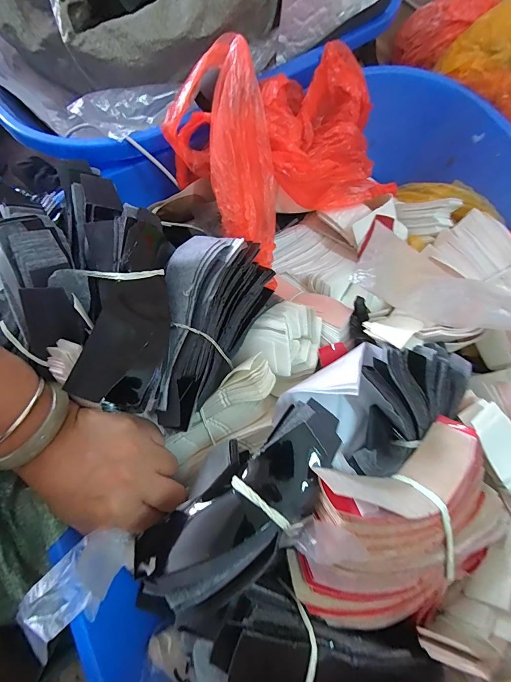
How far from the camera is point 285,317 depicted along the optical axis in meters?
0.306

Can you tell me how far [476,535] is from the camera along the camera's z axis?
23.9cm

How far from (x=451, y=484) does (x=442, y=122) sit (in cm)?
38.0

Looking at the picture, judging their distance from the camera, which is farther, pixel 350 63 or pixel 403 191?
pixel 403 191

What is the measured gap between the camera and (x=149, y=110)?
0.340 meters

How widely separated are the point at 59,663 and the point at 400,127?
693mm

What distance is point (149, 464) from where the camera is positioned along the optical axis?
255 mm

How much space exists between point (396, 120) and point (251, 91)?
22.1 centimetres

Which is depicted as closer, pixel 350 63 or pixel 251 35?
pixel 350 63

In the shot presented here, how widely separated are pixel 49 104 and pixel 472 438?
56.3 cm

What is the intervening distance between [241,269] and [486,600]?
0.314 meters

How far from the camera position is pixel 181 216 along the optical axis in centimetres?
35.6

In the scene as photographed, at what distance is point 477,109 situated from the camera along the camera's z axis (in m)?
0.353

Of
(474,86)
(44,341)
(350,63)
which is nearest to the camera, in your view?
(44,341)

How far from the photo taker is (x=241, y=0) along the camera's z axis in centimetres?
31.5

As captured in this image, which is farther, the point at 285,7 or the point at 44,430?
the point at 285,7

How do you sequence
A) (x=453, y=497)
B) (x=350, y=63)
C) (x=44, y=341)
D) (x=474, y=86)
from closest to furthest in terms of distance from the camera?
(x=453, y=497), (x=44, y=341), (x=350, y=63), (x=474, y=86)

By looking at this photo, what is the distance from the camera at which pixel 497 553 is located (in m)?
0.263

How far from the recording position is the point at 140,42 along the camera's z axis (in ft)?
1.018

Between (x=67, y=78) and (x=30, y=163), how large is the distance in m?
0.152

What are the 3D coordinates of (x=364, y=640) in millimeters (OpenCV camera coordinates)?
(69, 189, 214)

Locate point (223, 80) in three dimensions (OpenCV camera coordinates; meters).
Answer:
(-0.025, -0.207, 0.270)

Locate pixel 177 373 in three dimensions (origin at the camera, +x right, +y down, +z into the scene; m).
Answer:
(-0.060, 0.025, 0.260)
